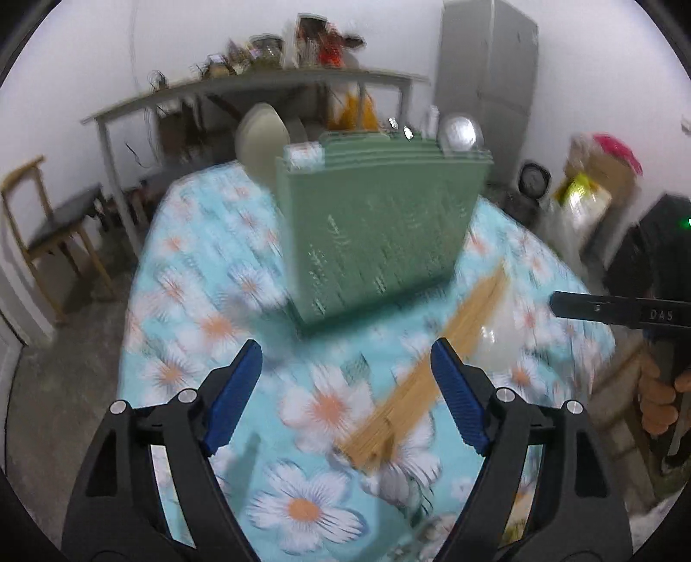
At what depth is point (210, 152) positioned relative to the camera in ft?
3.116

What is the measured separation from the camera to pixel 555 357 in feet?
0.660

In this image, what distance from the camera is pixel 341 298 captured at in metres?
0.209

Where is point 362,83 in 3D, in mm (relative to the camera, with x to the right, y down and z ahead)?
(50, -632, 709)

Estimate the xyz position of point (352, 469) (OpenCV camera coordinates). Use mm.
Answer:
(3, 125, 138)

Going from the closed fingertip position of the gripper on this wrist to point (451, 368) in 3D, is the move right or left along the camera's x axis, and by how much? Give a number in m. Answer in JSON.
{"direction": "right", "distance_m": 0.040}

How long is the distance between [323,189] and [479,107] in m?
2.020

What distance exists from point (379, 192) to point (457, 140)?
0.410 feet

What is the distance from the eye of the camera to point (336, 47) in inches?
36.26

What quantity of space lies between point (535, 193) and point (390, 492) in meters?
1.973

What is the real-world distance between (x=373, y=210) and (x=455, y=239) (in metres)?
0.115

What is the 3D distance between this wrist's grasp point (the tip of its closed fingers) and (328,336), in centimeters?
8.9

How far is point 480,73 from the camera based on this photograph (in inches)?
51.83

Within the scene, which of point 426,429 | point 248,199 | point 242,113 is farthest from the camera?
point 242,113

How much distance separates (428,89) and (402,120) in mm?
1585

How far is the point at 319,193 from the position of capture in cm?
14.0

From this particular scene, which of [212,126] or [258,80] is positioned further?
[212,126]

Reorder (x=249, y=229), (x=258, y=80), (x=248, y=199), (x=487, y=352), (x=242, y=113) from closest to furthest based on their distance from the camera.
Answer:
(x=487, y=352), (x=249, y=229), (x=248, y=199), (x=258, y=80), (x=242, y=113)

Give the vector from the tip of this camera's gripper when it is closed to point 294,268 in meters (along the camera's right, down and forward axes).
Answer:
(-0.035, -0.039, 0.042)

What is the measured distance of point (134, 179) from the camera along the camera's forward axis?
1.459 meters

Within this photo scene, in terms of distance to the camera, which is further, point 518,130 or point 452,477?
point 518,130

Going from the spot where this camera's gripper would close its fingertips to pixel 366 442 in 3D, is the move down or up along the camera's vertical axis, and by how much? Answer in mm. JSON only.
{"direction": "down", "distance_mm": 75}

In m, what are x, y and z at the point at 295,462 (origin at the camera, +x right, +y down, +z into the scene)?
(-0.034, 0.121, 0.138)

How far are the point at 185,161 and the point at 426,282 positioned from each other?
3.489 ft

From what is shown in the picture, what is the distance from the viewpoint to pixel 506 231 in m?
0.370

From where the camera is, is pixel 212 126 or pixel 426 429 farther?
pixel 212 126

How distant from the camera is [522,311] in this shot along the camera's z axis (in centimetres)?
24.7
